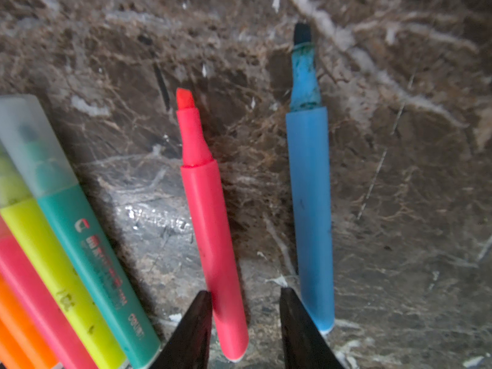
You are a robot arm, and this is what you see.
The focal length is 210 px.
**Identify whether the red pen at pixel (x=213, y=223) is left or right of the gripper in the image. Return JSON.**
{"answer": "left"}

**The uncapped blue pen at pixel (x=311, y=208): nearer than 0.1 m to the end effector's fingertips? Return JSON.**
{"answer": true}

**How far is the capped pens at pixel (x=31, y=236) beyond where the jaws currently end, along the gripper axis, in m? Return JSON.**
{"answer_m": 0.005}

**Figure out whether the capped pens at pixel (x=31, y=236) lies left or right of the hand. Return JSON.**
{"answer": "left"}

